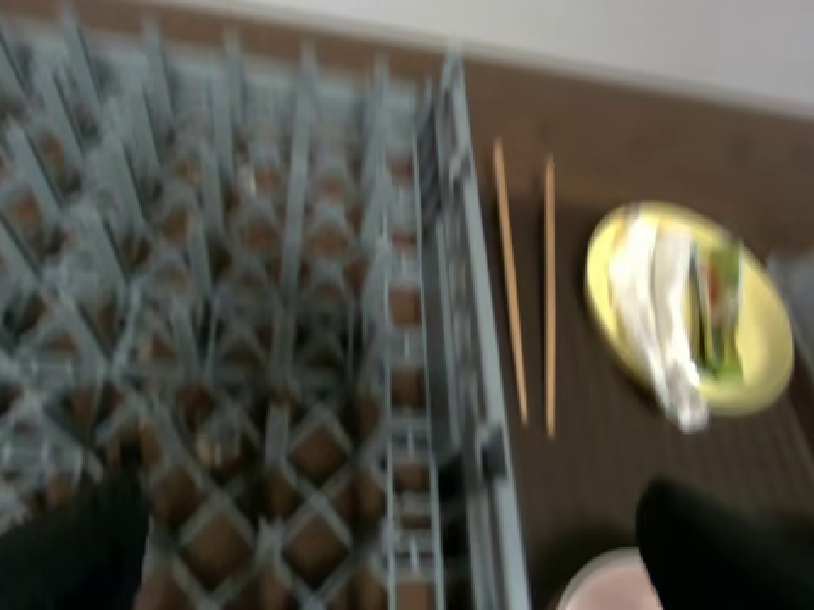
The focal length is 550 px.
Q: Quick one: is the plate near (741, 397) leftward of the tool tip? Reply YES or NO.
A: NO
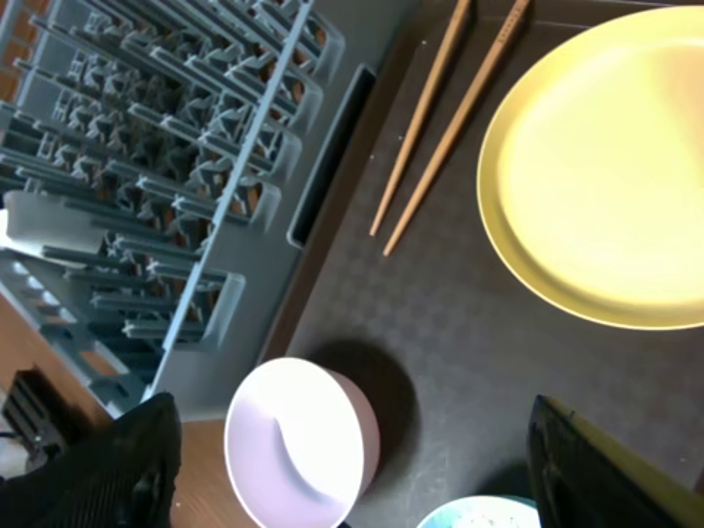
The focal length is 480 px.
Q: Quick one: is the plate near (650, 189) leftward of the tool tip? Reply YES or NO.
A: NO
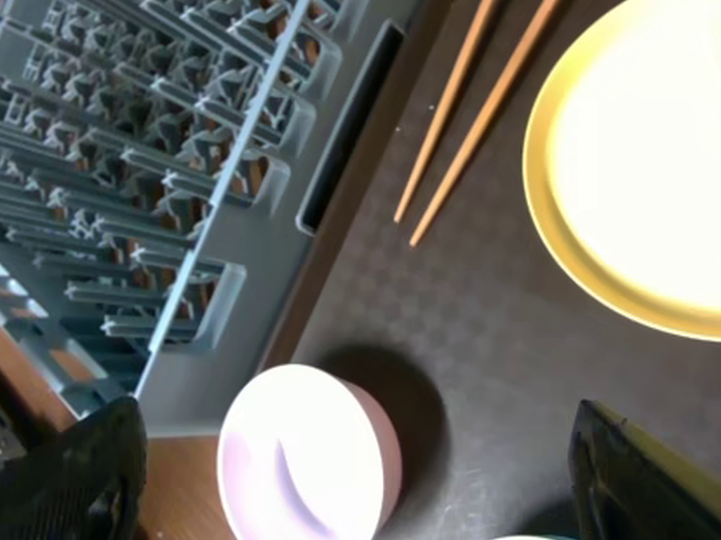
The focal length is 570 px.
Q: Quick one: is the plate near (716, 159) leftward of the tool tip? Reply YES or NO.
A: NO
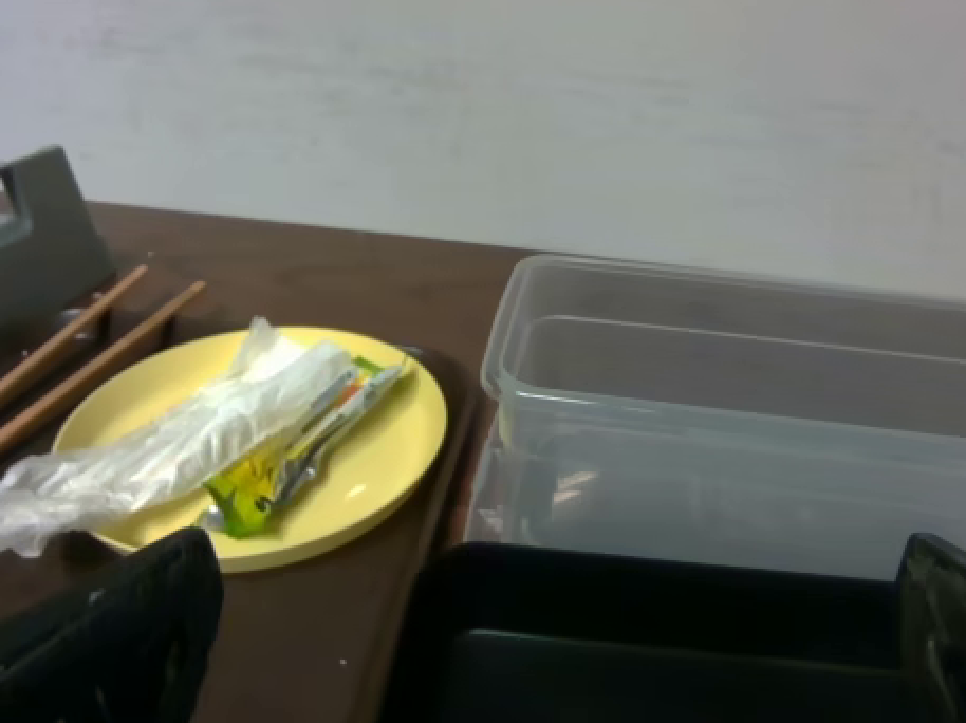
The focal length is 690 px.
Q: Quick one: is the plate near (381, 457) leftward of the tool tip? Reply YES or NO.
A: YES
